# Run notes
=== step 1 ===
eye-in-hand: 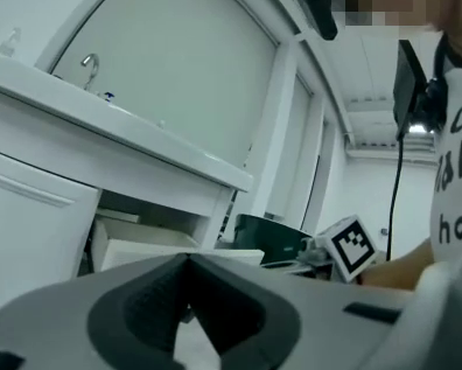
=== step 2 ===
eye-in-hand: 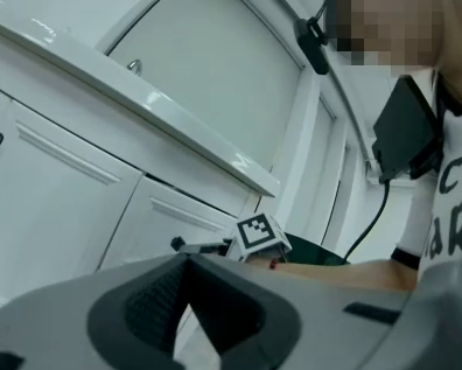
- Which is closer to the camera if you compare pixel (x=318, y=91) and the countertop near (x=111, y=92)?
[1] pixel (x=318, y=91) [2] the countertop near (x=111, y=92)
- 2
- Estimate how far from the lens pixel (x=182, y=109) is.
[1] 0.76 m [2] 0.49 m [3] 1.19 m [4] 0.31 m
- 4
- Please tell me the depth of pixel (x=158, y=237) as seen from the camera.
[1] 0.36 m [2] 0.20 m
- 1
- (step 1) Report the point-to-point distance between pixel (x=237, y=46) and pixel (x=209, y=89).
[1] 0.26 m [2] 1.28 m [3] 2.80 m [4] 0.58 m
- 4
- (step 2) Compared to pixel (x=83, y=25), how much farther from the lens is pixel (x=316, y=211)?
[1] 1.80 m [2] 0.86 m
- 1
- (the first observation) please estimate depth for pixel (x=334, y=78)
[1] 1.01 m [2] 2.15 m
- 2
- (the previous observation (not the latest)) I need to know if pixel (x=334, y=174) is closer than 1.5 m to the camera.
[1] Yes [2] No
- 2
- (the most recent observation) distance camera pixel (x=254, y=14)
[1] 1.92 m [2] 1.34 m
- 2
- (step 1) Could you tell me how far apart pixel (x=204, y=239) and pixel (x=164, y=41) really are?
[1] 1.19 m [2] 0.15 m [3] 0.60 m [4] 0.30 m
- 1
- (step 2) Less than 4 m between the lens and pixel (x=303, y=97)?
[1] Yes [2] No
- 1
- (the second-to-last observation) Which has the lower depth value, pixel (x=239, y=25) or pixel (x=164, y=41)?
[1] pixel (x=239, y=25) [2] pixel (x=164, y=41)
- 2
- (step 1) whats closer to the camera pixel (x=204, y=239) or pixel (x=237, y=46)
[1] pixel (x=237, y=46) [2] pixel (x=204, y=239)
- 2
